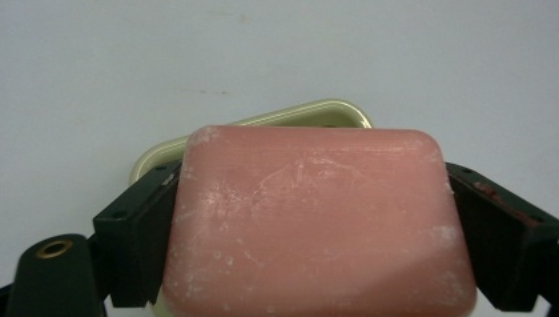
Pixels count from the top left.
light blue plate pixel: Not found
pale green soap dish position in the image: (304, 119)
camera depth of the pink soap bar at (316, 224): 69 millimeters
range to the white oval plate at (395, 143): Can't see any white oval plate
